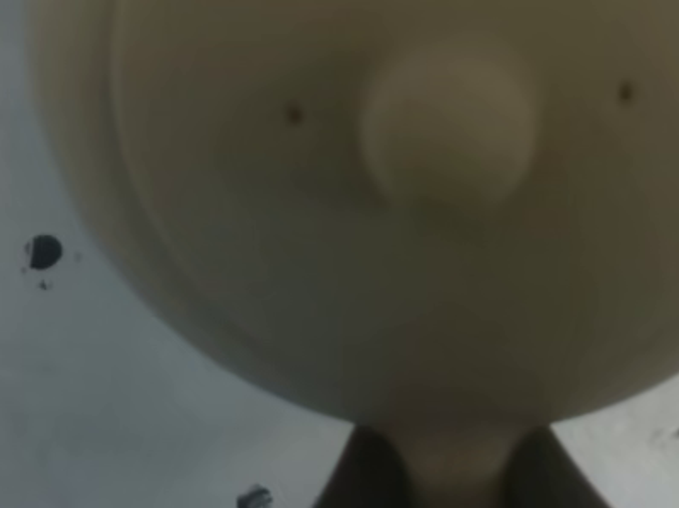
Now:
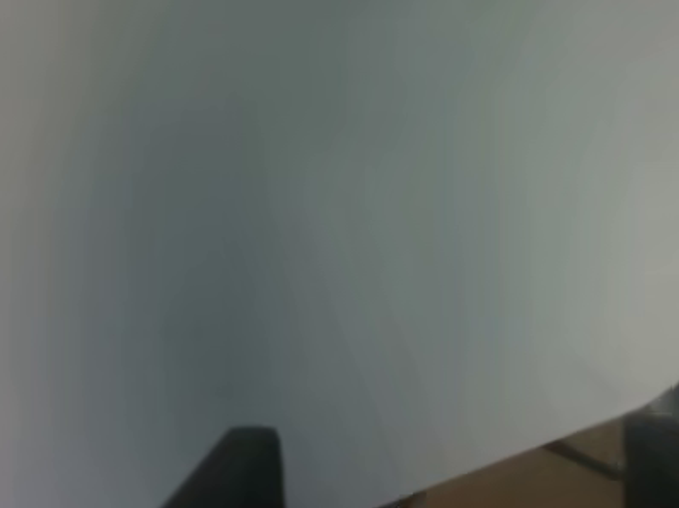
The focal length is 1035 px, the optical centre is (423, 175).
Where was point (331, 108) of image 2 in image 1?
out of view
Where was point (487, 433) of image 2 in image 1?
out of view
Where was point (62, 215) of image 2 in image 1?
out of view
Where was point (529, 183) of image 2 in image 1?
out of view
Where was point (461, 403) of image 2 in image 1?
out of view
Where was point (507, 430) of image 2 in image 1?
out of view
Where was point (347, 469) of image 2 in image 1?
out of view
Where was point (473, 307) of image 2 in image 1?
out of view
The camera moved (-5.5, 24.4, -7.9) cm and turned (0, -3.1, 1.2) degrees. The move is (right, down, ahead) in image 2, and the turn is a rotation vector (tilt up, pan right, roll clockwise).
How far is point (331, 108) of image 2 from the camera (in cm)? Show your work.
Same point in image 1: out of view, so can't triangulate
Estimated depth ≈ 29.3 cm
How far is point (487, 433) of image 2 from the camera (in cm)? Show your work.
Same point in image 1: out of view, so can't triangulate
Estimated depth ≈ 30.9 cm
